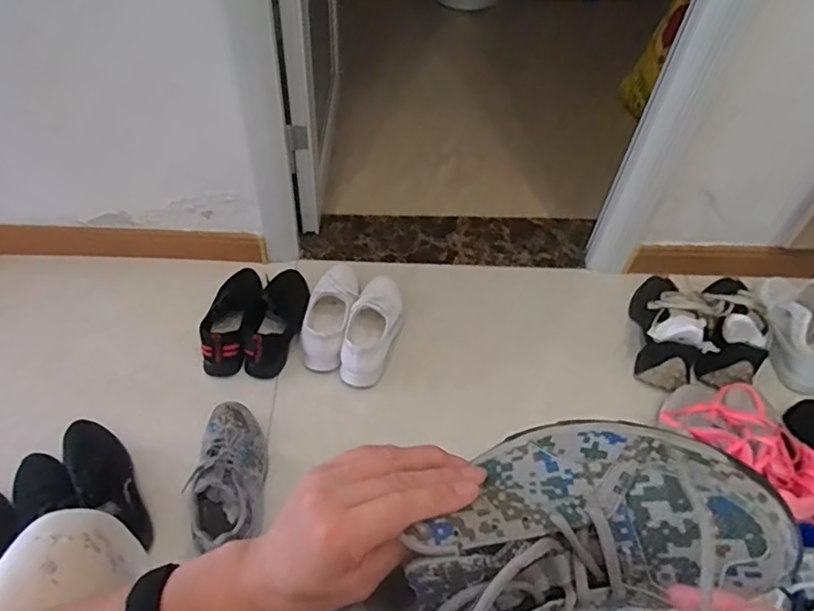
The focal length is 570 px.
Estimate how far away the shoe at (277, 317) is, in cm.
109.4
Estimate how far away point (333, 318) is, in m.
1.044
